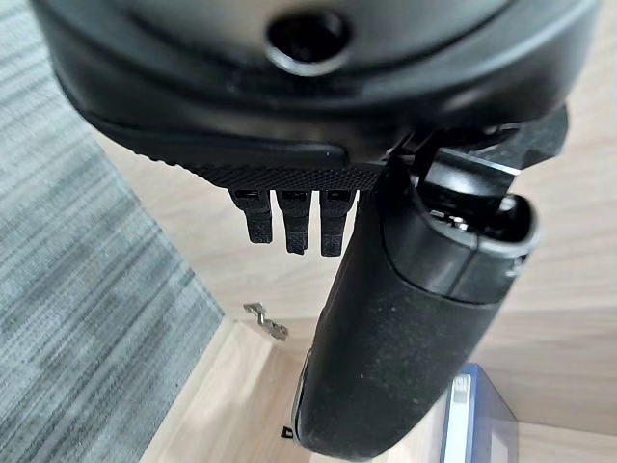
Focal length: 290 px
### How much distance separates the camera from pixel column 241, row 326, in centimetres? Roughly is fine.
58 cm.

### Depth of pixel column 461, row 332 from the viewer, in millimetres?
52 mm.

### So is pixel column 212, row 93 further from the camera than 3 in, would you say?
Nope.

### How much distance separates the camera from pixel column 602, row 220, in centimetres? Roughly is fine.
22 cm.

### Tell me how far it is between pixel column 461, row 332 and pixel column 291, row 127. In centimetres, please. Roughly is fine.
5 cm.

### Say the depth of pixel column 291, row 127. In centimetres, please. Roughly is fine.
5 cm.

